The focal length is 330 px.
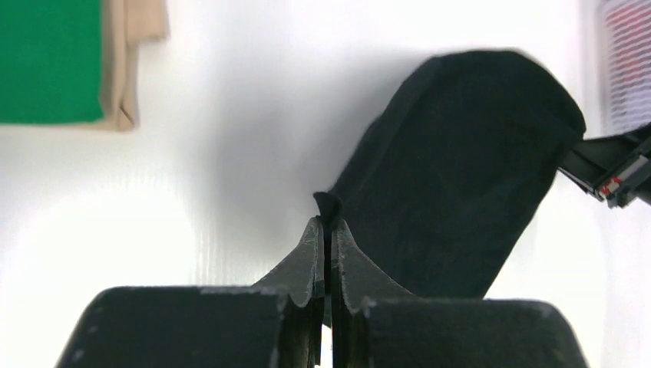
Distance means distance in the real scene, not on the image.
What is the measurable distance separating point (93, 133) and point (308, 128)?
0.180 meters

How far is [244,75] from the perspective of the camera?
11.98 inches

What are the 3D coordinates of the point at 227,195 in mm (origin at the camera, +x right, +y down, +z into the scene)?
(-94, 8, 299)

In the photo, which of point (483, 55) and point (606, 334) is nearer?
point (483, 55)

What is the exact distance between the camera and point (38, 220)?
0.244 m

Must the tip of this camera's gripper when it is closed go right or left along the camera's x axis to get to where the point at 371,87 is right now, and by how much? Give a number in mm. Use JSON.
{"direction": "right", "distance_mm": 45}

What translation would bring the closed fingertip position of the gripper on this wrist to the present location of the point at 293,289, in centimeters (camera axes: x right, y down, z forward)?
(-0.7, 0.6, -7.5)

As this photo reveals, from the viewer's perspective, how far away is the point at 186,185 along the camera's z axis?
0.285 m

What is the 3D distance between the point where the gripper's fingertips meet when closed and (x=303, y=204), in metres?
0.180

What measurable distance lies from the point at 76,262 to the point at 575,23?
701 millimetres

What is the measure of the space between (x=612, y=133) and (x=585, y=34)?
0.163m

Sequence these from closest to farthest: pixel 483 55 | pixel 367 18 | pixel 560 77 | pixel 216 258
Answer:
pixel 216 258 < pixel 367 18 < pixel 483 55 < pixel 560 77

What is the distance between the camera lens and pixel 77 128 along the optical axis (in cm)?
25.3

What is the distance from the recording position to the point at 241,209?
11.97 inches

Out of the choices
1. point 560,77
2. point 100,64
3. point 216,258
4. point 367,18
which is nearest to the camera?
point 100,64

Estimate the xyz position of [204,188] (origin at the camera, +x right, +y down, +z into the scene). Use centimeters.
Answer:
(-11.2, 0.1, 29.1)

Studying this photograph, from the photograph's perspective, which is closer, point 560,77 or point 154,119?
point 154,119

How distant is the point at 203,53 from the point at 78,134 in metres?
0.119

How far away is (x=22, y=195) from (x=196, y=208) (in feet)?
0.392

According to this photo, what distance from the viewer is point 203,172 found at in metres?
0.290

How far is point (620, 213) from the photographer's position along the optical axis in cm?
54.7

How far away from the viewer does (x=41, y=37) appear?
0.201 meters

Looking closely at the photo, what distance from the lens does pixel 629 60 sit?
50.1 cm

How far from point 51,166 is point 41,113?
2.39 inches

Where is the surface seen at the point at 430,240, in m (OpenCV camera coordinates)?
(0.103, 0.056, 0.346)

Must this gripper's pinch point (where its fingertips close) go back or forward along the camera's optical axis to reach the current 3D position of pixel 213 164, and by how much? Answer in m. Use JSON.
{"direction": "forward", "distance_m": 0.144}

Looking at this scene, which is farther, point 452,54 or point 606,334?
point 606,334
